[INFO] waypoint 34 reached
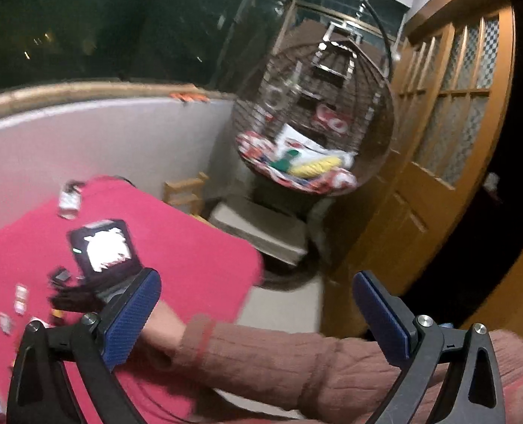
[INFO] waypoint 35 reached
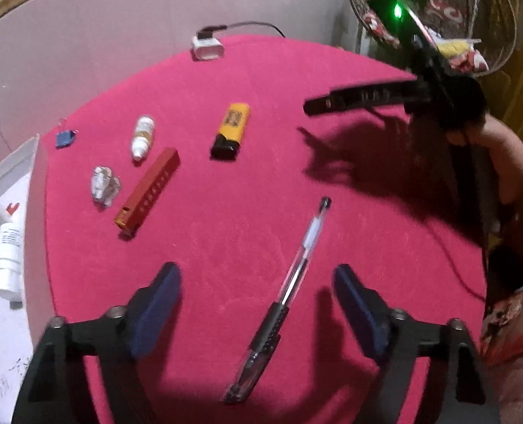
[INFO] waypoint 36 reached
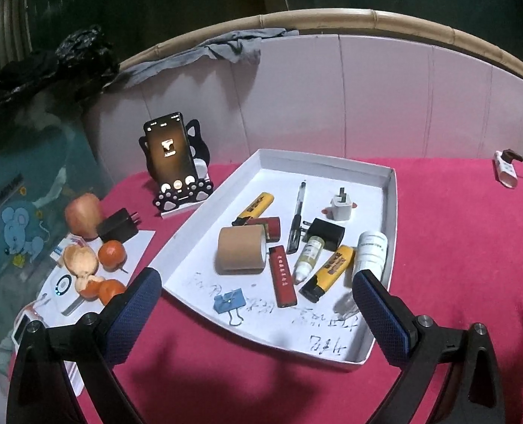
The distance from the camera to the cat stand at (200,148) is 0.41 metres.
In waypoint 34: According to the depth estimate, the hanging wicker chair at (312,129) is 1.61 metres from the camera.
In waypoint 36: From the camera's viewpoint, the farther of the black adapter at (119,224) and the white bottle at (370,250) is the black adapter.
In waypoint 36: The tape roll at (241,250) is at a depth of 0.24 metres.
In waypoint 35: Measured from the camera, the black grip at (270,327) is 0.11 metres away.
